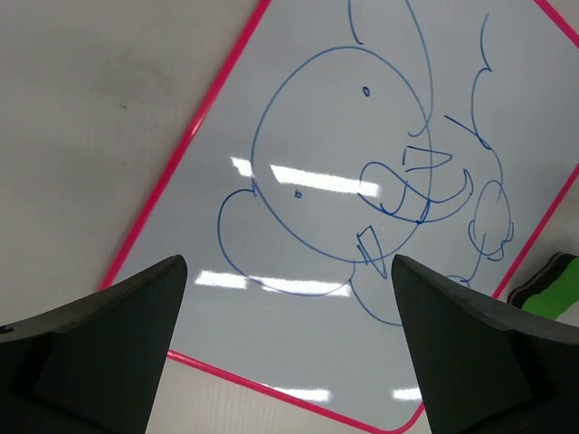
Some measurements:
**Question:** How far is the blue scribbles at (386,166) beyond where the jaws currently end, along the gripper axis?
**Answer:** Along where the gripper points, the separation between its tips and the blue scribbles at (386,166) is 108mm.

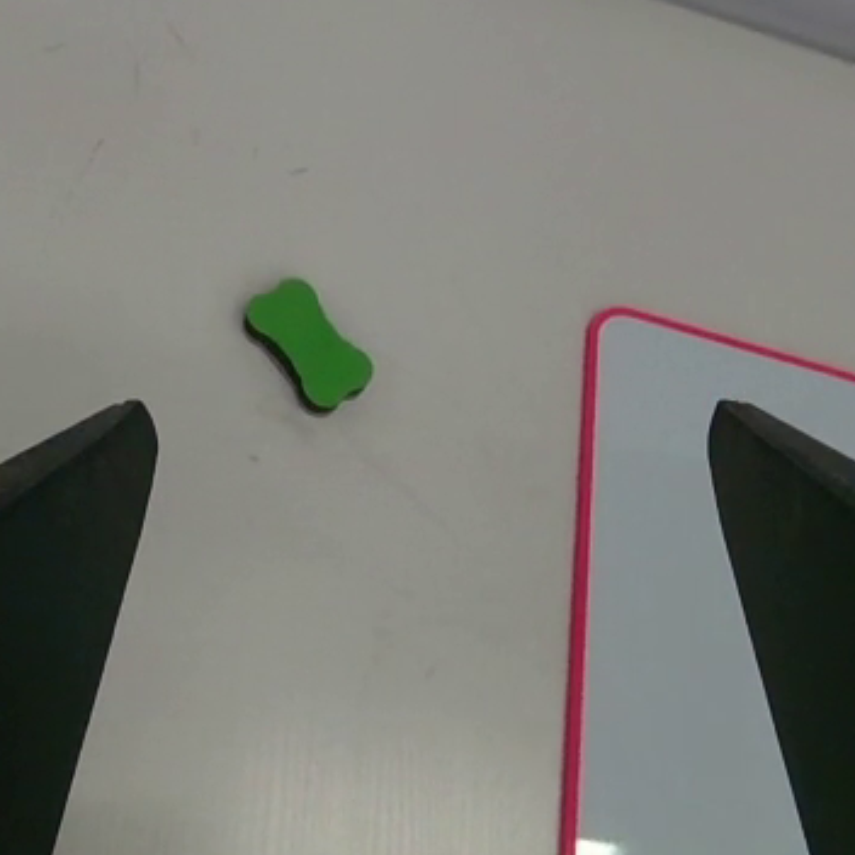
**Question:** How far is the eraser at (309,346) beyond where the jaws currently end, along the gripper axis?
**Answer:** Along where the gripper points, the separation between its tips and the eraser at (309,346) is 223mm.

